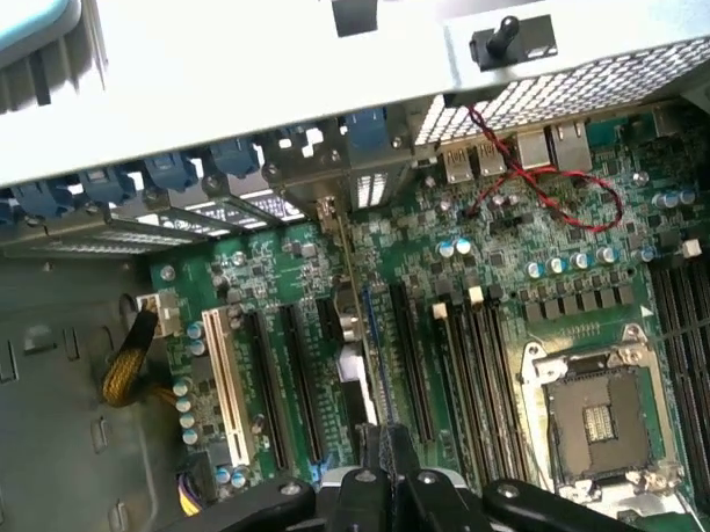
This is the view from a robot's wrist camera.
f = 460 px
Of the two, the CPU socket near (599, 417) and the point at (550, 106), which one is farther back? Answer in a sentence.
Between the point at (550, 106) and the CPU socket near (599, 417), the one that lies farther from the camera is the CPU socket near (599, 417).
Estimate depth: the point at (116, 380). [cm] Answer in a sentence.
The point at (116, 380) is at a depth of 19.1 centimeters.
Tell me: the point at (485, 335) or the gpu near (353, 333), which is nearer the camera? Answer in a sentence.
From the camera's viewpoint, the closer of the point at (485, 335) and the gpu near (353, 333) is the gpu near (353, 333).
